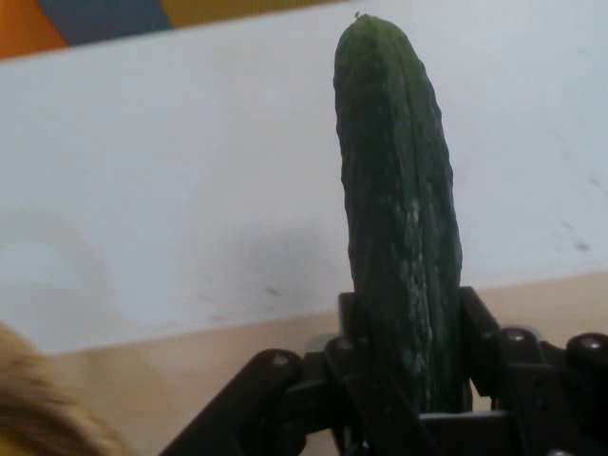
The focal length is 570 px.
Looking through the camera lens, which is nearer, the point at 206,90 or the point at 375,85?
the point at 375,85

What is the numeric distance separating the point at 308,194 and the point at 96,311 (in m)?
0.155

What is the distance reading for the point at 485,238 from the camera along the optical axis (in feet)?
1.168

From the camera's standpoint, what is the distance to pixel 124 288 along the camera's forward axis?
37.1 cm

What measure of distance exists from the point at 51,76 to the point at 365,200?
14.96 inches

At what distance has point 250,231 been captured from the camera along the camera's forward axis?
14.85 inches

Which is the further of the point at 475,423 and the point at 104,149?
the point at 104,149

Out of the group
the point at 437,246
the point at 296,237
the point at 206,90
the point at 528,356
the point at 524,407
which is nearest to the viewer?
the point at 524,407

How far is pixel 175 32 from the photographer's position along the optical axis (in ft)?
1.491

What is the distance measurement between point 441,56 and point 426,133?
284 mm

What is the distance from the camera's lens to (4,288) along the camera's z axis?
0.382 metres

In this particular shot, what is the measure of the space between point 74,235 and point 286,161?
5.97 inches

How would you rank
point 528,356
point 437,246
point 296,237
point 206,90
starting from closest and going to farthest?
point 528,356 → point 437,246 → point 296,237 → point 206,90

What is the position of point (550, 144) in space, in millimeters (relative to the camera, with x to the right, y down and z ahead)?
(160, -54, 376)

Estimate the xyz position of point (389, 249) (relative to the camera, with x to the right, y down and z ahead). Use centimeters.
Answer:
(2.2, 0.6, 14.7)

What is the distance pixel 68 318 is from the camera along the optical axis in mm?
367

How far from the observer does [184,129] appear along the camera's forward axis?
0.415 meters

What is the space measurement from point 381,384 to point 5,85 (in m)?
0.443

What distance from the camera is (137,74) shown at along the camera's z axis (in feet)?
1.444

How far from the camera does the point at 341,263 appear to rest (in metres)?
0.360

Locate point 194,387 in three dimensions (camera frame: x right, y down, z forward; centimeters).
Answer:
(-6.4, 9.3, 33.6)

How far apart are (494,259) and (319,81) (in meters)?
0.177

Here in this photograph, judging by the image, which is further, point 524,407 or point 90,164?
point 90,164
